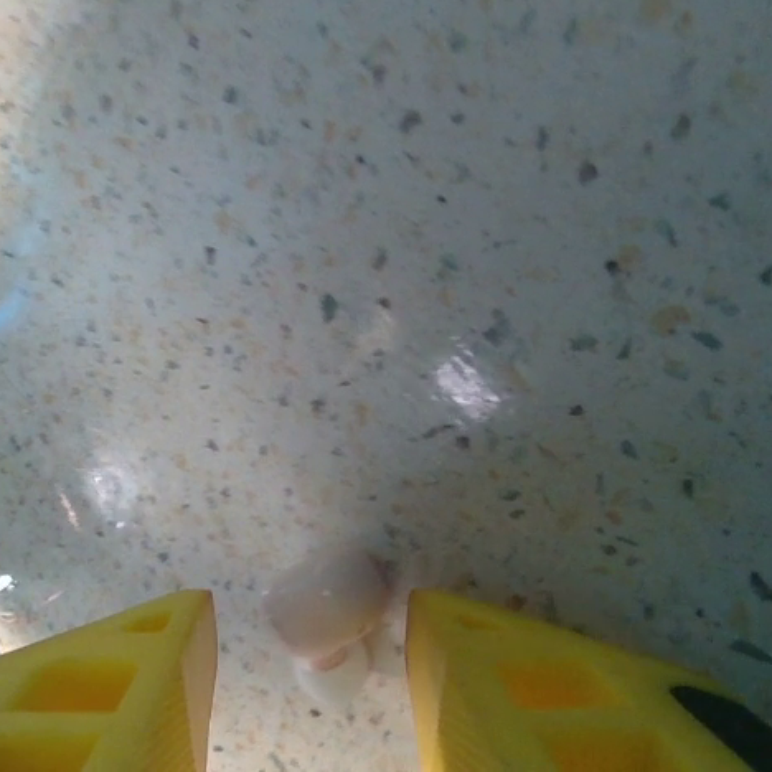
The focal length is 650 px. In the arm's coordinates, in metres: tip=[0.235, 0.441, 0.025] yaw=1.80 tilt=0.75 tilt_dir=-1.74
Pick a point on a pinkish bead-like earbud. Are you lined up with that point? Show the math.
Pinkish bead-like earbud: at (327, 607)
Going straight down, the gripper lands at: (349, 597)
Offset right in the picture ≈ -0.003 m
Offset up in the picture ≈ -0.002 m
Picture right, in the arm's axes = (cos(yaw), sin(yaw)) = (cos(1.80), sin(1.80)) = (-0.227, 0.974)
Picture up, in the arm's axes = (-sin(yaw), cos(yaw)) = (-0.974, -0.227)
Move = offset right × picture right + offset up × picture up = -0.003 × (-0.227, 0.974) + (-0.002) × (-0.974, -0.227) = (0.003, -0.002) m
Goal = tip + move = (0.235, 0.441) + (0.003, -0.002) = (0.238, 0.439) m
Length of the move = √(0.003² + (-0.002)²) = 0.004 m
Lined up (within 0.02 m)? 0.004 < 0.02, so yes
